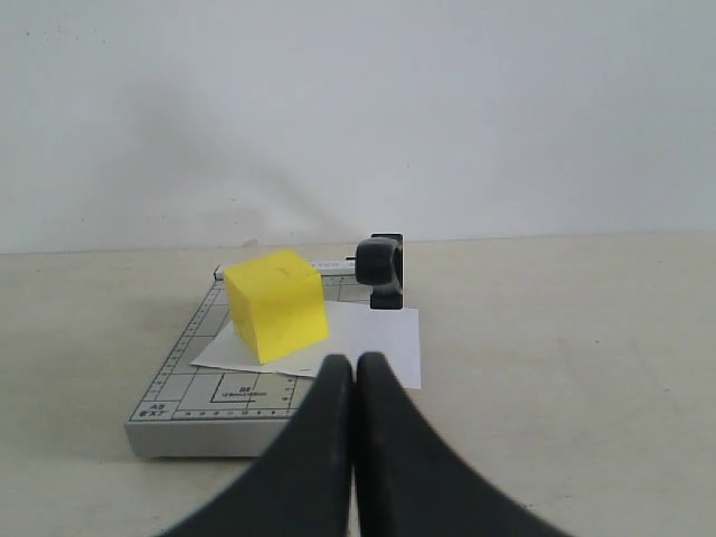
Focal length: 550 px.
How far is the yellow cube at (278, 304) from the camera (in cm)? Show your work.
True size ~ 8.3 cm
Edge pixels: (263, 257), (294, 351)
Size in the image = sqrt((294 - 263)**2 + (351 - 257)**2) = 99 px
Depth = focal length * true size / size in the image = 550 * 8.3 / 99 = 46.1 cm
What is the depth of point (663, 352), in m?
0.465
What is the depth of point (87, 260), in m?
0.754
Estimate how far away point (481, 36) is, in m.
0.598
